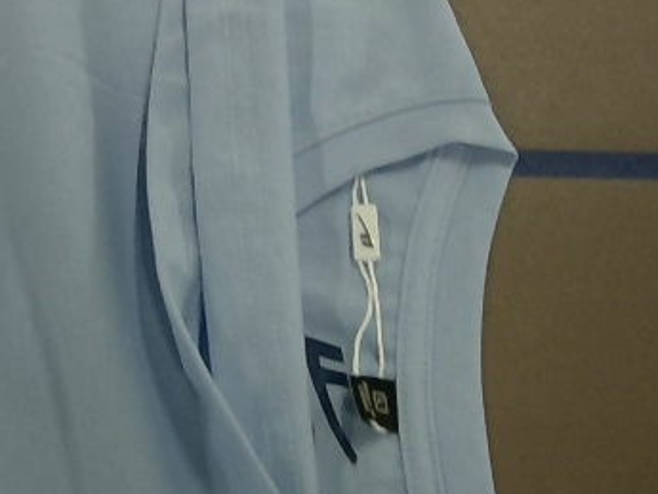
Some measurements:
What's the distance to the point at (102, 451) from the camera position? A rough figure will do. Approx. 241 mm.
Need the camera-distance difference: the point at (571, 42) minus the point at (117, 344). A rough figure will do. Approx. 55 mm.
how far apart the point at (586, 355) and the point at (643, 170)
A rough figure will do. Approx. 68 mm.
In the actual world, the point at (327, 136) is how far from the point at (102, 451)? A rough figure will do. Approx. 118 mm.
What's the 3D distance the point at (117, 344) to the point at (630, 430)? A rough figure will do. Approx. 149 mm.
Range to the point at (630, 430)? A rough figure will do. Approx. 257 mm.
